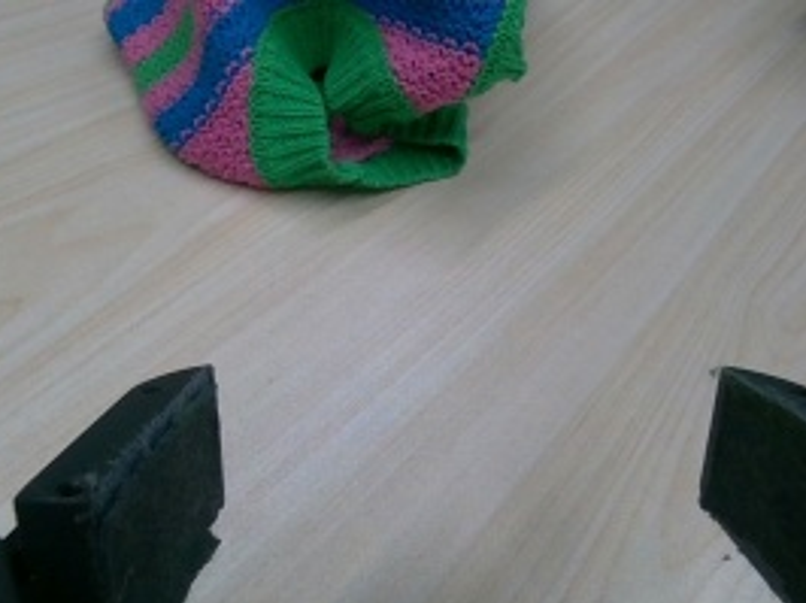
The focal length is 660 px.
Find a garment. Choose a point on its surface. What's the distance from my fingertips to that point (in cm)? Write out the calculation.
Where the fingertips would meet: at (465, 401), depth ~ 11.2 cm
Garment: at (304, 92), depth ~ 19.5 cm
Ahead = object depth - fingertip depth = 19.5 - 11.2 = 8.3 cm
Right of the fingertips ~ -4.0 cm
Down from the fingertips ~ -8.7 cm
Distance = sqrt(ahead**2 + right**2 + down**2) = sqrt(8.3**2 + (-4.0)**2 + (-8.7)**2) = 12.7 cm
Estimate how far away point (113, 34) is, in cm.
23.3
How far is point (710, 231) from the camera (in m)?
0.224
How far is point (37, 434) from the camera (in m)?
0.152
